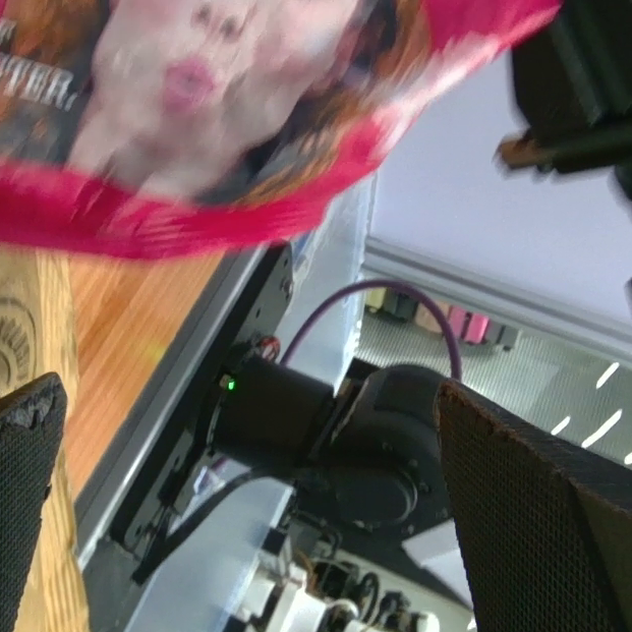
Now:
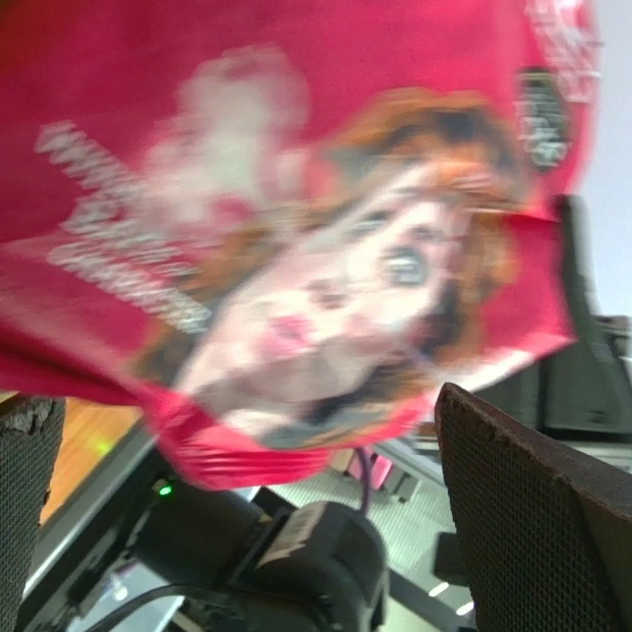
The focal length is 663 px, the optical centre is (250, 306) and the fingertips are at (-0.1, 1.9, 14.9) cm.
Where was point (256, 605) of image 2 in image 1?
[339, 474]
